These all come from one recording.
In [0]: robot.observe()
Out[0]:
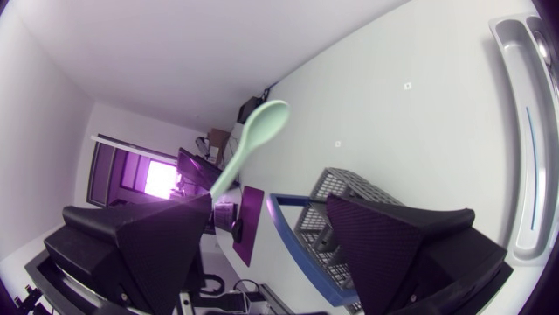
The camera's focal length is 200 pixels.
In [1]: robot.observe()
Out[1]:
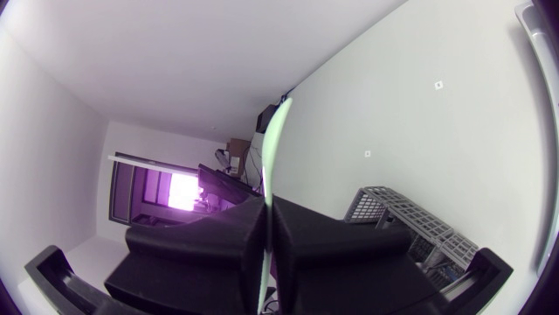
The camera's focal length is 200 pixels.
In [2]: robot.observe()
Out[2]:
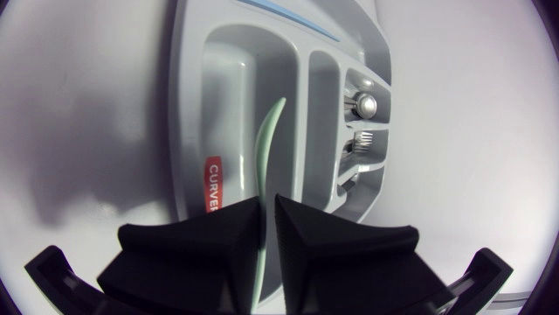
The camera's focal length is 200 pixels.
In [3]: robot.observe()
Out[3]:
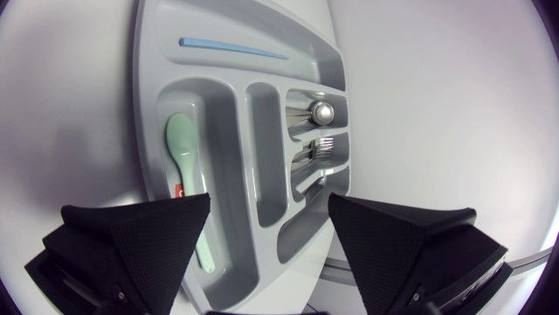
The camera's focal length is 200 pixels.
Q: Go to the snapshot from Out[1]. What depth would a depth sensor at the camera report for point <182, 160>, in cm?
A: 263.4
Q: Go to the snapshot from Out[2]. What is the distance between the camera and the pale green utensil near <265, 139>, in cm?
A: 9.2
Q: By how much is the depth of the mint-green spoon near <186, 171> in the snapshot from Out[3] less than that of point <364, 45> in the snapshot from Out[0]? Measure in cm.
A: 33.1
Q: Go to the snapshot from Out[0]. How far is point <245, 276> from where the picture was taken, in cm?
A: 73.9
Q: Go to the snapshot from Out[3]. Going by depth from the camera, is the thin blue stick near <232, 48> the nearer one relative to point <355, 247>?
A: No
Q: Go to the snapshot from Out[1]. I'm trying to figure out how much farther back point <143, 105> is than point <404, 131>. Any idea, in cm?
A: 112.8
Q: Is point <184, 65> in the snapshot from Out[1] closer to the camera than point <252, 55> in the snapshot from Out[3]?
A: No
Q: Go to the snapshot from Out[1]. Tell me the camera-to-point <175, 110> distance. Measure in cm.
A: 156.9
